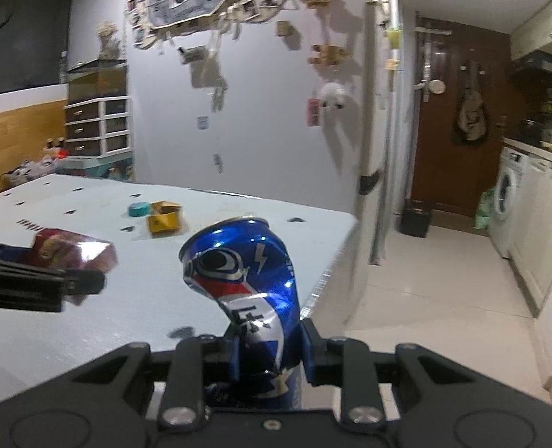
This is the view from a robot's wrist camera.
Question: Judging by depth only, is the pale tiled floor at (417, 283) nearer to the viewer than the spot at pixel (269, 284)? Reply YES or NO.
Answer: NO.

Question: Roughly how far is the pale tiled floor at (417, 283) from the brown door at (456, 120) in the actual scene?
Answer: ~1.79 meters.

Question: What distance separates the brown door at (456, 120) from the camera?
Answer: ~2.55 meters.

Question: I'd like to know the distance between the spot at pixel (272, 46) and the spot at pixel (457, 137).
Answer: ~2.32 meters.

